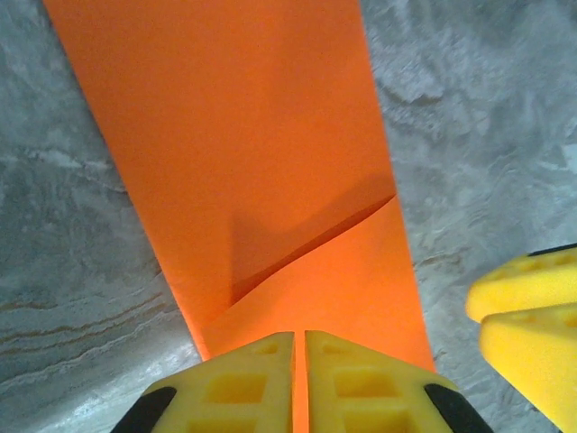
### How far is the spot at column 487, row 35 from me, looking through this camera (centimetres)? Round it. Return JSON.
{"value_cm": 17}

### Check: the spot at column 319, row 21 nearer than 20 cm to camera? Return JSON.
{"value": true}

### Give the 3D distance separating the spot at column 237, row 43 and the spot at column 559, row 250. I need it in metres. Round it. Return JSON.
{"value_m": 0.16}

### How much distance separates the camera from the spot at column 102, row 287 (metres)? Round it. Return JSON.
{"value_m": 0.09}

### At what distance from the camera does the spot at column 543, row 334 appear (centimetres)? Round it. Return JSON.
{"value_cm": 11}

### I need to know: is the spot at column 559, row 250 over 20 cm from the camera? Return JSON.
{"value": false}

